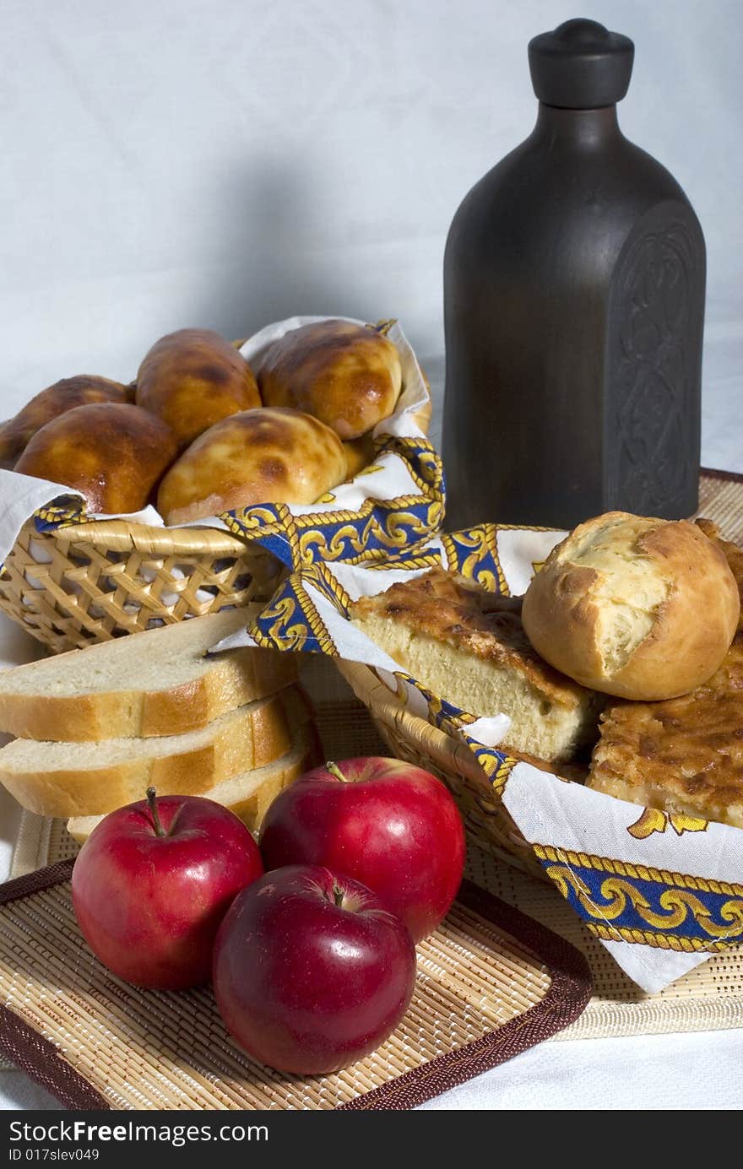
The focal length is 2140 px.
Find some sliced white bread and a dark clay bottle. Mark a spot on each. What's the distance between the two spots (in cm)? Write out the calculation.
Sliced white bread: at (242, 787), depth ≈ 86.2 cm
Dark clay bottle: at (573, 311), depth ≈ 96.5 cm
Offset across the image ≈ 25.0 cm
Depth offset = 96.5 − 86.2 = 10.3 cm
Distance = √(offset across the image² + depth offset²) = √(25.0² + 10.3²) = 27.0 cm
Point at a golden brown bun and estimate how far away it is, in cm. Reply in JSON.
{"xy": [252, 465], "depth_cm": 92.9}
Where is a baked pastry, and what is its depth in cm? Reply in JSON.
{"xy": [479, 659], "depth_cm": 81.6}
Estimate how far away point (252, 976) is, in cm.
69.5
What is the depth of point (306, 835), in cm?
75.1
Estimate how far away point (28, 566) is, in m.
0.908
